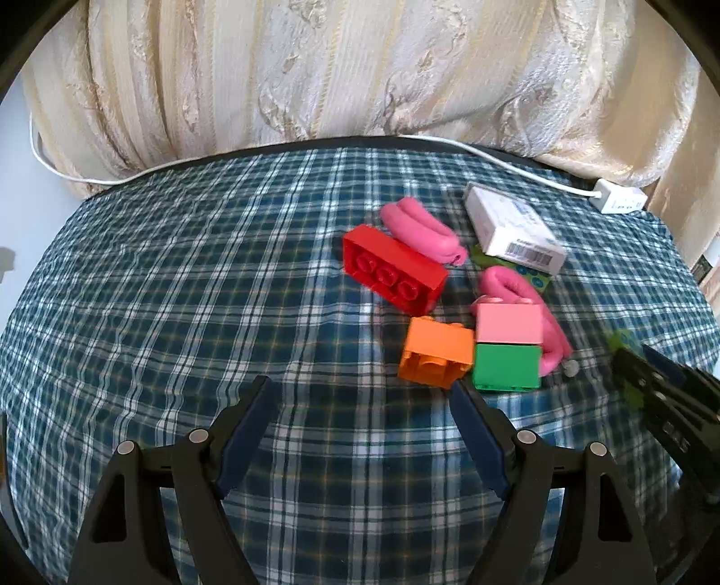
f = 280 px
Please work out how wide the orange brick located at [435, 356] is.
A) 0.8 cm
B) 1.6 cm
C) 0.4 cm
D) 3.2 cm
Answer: D)
